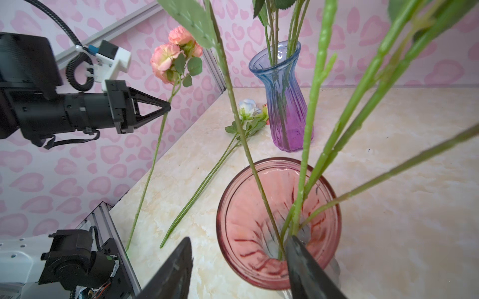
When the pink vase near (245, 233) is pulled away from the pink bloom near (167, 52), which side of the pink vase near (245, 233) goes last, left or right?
left

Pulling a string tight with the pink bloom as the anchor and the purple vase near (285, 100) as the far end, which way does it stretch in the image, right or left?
right

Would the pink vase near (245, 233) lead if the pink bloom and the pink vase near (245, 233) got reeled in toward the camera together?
yes

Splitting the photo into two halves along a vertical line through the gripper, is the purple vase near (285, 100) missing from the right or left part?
left

